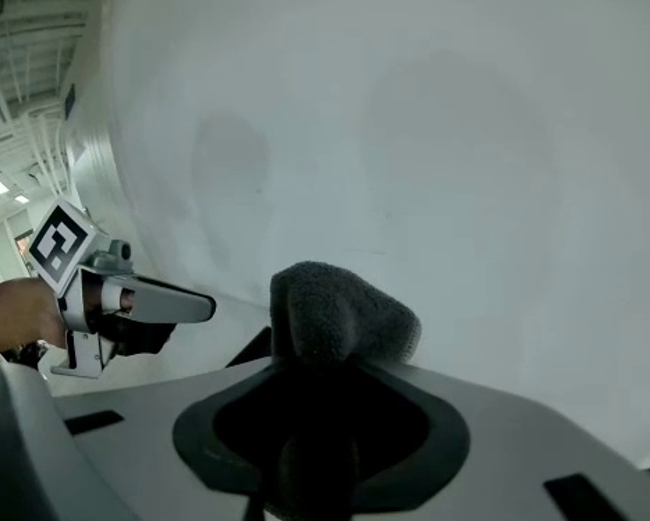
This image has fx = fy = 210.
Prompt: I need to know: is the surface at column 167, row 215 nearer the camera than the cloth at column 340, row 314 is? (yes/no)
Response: No.

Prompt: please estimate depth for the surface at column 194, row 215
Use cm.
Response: Maybe 43.0 centimetres.

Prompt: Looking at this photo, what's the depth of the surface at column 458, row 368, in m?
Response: 0.286 metres from the camera.

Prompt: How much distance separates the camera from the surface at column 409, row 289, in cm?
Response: The depth is 26.9 centimetres.

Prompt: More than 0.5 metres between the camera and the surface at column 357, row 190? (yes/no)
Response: No.

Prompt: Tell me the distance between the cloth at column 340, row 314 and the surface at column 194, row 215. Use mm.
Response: Just about 467 millimetres.

